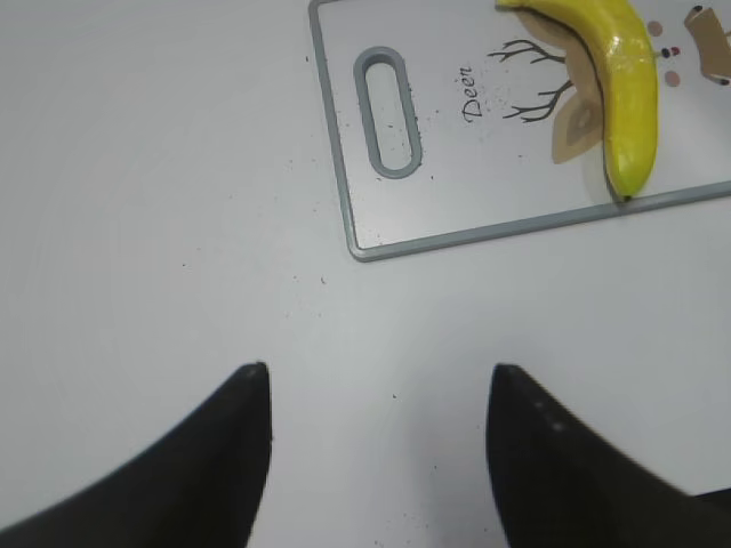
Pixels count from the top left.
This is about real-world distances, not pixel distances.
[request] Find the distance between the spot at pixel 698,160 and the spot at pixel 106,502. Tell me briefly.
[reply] ~44 cm
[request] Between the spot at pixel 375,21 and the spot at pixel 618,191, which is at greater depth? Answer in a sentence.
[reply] That's the spot at pixel 375,21.
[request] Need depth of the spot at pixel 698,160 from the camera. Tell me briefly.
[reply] 40 cm from the camera.
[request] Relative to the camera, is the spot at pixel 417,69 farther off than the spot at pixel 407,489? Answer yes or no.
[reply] yes
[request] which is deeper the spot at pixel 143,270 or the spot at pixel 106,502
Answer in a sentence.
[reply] The spot at pixel 143,270 lies farther out.
